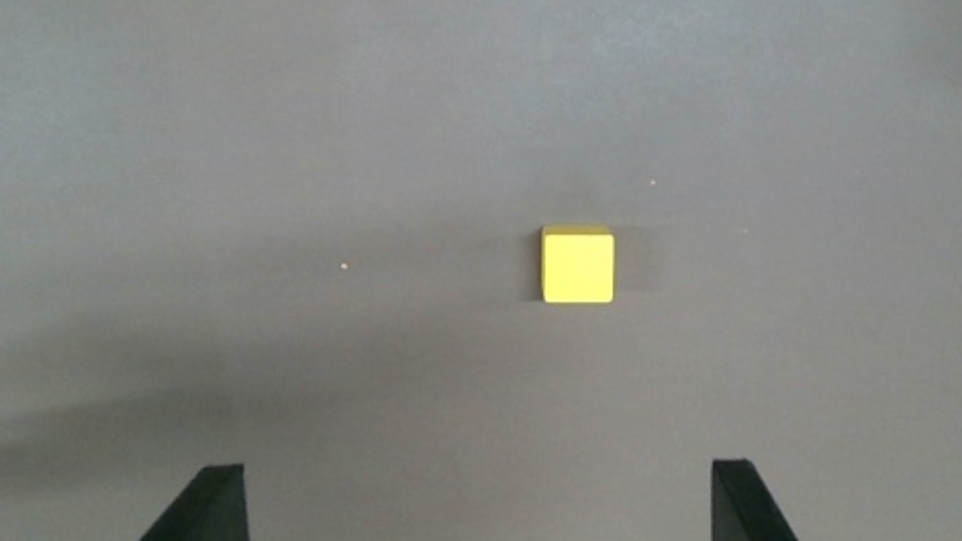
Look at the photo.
**Question:** Can you estimate how wide the yellow block actually is in centimeters? Tell me briefly.
**Answer:** I'd put it at 5.2 cm.

